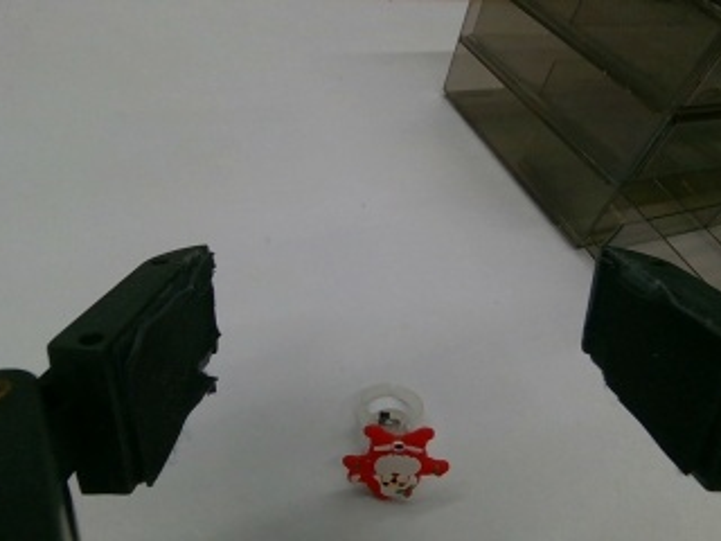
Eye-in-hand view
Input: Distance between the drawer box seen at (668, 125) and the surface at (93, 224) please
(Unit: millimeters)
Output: approx. 220mm
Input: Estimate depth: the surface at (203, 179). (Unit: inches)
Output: approx. 8.6in
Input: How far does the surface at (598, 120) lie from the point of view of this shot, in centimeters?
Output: approx. 20.1cm
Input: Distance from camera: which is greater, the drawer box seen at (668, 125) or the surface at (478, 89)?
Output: the surface at (478, 89)
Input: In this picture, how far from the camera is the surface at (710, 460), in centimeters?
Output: approx. 7.1cm
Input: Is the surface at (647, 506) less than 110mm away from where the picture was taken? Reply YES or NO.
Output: NO
